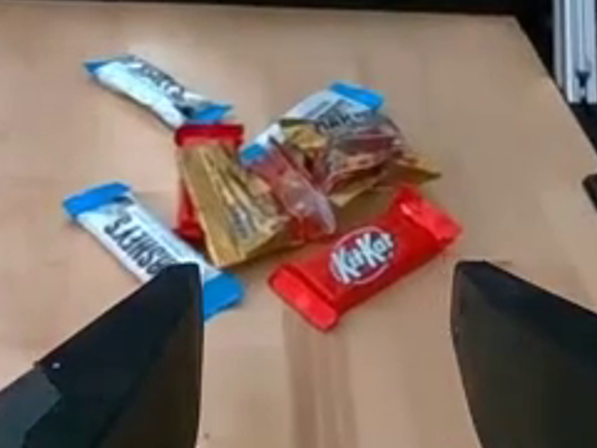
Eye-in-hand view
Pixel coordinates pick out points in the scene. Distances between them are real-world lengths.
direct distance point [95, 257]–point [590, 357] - 0.311 meters
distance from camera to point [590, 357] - 0.079 meters
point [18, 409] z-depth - 0.066 meters
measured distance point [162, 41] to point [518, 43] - 0.241 meters
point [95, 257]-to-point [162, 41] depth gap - 0.150 meters
